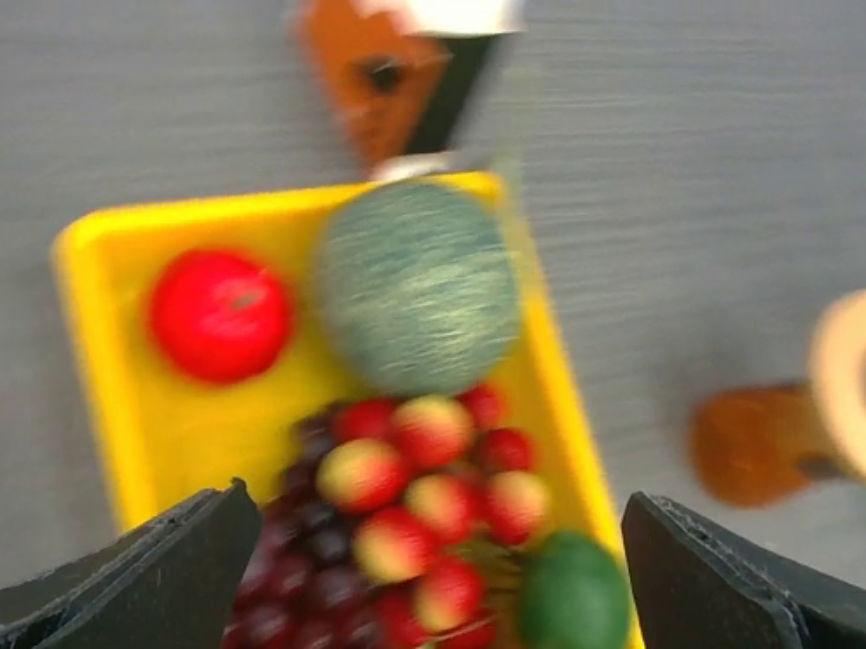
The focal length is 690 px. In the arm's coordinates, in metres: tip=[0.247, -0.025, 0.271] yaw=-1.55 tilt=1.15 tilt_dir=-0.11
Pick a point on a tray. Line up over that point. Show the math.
Tray: at (177, 435)
Spot straight below the gripper: (321, 559)
Error right in the image ≈ -0.076 m
Error up in the image ≈ 0.071 m
Image right, in the arm's axes = (cos(yaw), sin(yaw)) = (cos(-1.55), sin(-1.55)) = (0.021, -1.000)
Image up, in the arm's axes = (-sin(yaw), cos(yaw)) = (1.000, 0.021)
Move = error right × image right + error up × image up = -0.076 × (0.021, -1.000) + 0.071 × (1.000, 0.021) = (0.069, 0.077) m
Goal = tip + move = (0.247, -0.025) + (0.069, 0.077) = (0.316, 0.052) m
Length of the move = √(0.069² + 0.077²) = 0.103 m
Lined up before the move (within 0.02 m)? 0.103 ≥ 0.02, so no
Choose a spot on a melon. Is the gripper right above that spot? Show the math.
Melon: at (418, 300)
Spot straight below the gripper: (321, 559)
Error right in the image ≈ 0.033 m
Error up in the image ≈ 0.117 m
Image right, in the arm's axes = (cos(yaw), sin(yaw)) = (cos(-1.55), sin(-1.55)) = (0.021, -1.000)
Image up, in the arm's axes = (-sin(yaw), cos(yaw)) = (1.000, 0.021)
Move = error right × image right + error up × image up = 0.033 × (0.021, -1.000) + 0.117 × (1.000, 0.021) = (0.118, -0.031) m
Goal = tip + move = (0.247, -0.025) + (0.118, -0.031) = (0.365, -0.056) m
Length of the move = √(0.118² + (-0.031)²) = 0.122 m
Lined up (within 0.02 m)? 0.122 ≥ 0.02, so no
